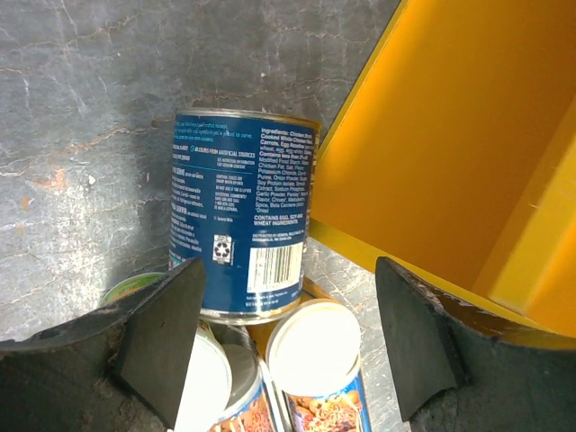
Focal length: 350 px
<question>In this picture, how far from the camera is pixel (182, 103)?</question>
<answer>Around 23.1 centimetres.</answer>
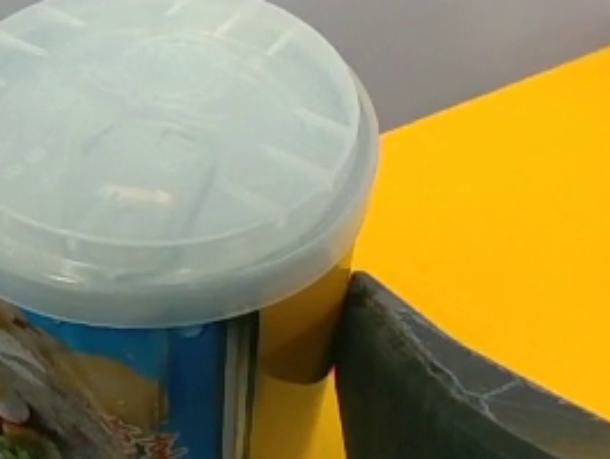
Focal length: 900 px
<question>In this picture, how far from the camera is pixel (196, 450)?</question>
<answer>Around 13.2 centimetres.</answer>
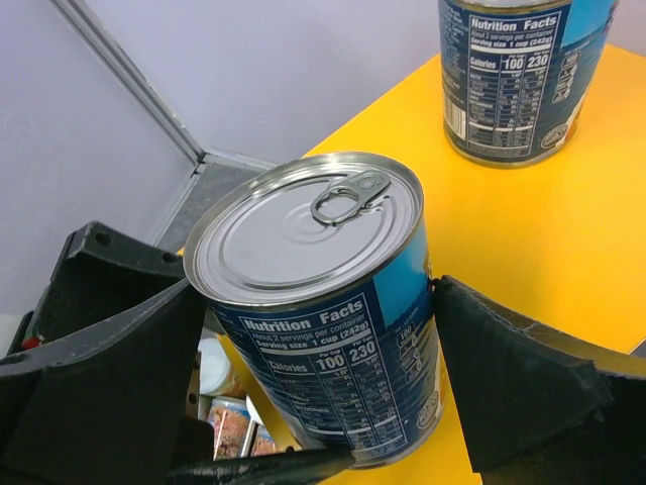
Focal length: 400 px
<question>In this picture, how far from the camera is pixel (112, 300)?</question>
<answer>Around 18.8 centimetres.</answer>
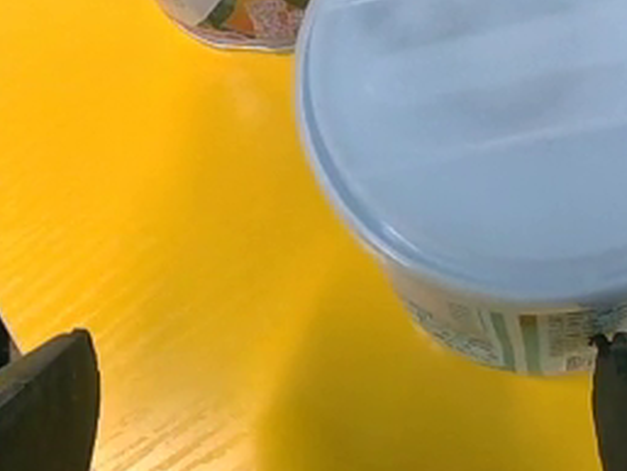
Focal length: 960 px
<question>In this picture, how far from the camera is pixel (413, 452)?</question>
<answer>Around 18.1 centimetres.</answer>
